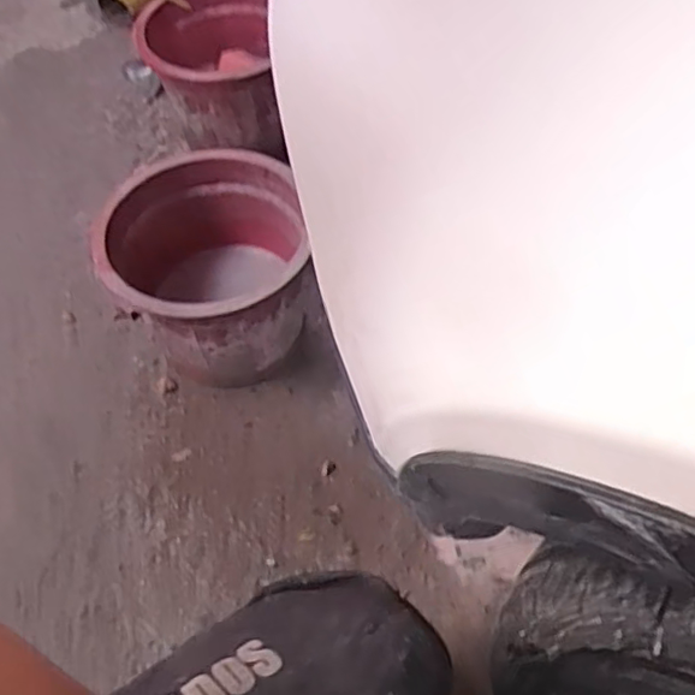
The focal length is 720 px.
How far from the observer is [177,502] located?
35.16 inches

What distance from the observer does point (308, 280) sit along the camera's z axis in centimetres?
104.6

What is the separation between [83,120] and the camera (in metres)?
1.197

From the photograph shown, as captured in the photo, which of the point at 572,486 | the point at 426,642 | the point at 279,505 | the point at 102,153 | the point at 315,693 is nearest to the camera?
the point at 572,486

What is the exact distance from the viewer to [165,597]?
82.7cm

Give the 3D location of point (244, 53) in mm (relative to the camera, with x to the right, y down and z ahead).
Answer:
(-158, -452, 1114)

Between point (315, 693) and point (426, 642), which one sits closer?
point (315, 693)

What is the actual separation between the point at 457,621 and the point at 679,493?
67.0 centimetres

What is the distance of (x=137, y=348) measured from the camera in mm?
995

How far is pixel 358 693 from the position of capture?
48.6cm

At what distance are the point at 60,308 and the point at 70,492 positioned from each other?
0.891 ft

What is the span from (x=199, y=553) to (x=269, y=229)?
0.435 metres

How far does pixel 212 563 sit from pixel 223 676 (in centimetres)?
37.5

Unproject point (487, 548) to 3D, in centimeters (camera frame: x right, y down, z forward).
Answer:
(17.1, 24.5, 88.2)

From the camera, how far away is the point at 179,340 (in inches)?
34.21

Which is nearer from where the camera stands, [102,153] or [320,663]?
[320,663]

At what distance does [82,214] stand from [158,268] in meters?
0.141

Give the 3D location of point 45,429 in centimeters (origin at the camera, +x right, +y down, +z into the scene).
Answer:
(-37.8, 10.3, 90.5)

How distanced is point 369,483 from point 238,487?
166 millimetres

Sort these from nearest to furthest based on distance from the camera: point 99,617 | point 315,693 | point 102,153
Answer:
point 315,693 → point 99,617 → point 102,153

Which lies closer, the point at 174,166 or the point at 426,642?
the point at 426,642

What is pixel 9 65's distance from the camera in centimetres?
122.3

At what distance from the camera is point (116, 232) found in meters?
0.909
